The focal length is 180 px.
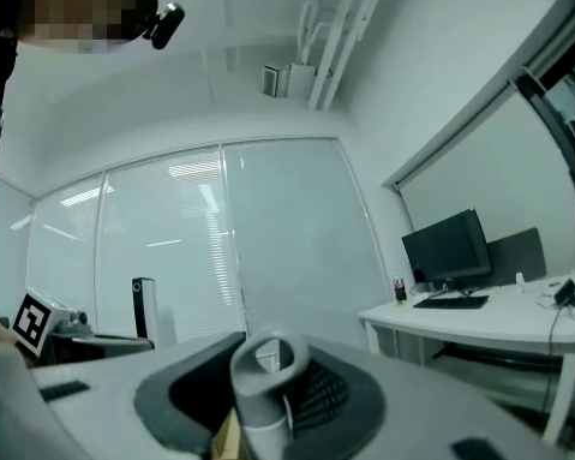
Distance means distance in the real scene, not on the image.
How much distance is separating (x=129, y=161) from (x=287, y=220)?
151.8 cm

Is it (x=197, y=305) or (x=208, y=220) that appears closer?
(x=197, y=305)

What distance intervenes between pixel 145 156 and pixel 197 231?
90.4 cm

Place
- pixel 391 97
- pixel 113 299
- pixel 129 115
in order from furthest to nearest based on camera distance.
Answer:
pixel 129 115, pixel 391 97, pixel 113 299

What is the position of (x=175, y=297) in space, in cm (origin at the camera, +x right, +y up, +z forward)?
(-75.0, -44.7, 103.6)

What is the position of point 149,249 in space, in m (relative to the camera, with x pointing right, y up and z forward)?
(-0.995, -0.123, 1.094)

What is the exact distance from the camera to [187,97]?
5.283 feet

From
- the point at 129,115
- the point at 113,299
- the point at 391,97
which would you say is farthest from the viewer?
the point at 129,115

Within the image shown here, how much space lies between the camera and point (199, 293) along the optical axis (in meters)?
1.077

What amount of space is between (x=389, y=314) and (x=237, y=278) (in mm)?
1005

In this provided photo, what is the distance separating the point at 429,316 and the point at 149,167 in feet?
7.225

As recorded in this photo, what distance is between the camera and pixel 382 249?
1414 mm

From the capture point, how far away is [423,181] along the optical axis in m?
1.318

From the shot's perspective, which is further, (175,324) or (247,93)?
(247,93)

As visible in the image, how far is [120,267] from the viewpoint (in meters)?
1.003

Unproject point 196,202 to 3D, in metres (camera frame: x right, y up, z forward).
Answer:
(-0.685, 0.220, 1.271)

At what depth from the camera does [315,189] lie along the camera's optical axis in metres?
1.495

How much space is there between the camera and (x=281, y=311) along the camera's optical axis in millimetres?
1148

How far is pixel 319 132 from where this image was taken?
5.596ft

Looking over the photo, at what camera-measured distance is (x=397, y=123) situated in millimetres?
1277

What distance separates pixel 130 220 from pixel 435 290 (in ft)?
7.711

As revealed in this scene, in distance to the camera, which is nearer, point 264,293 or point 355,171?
point 264,293

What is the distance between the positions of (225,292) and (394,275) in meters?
1.229
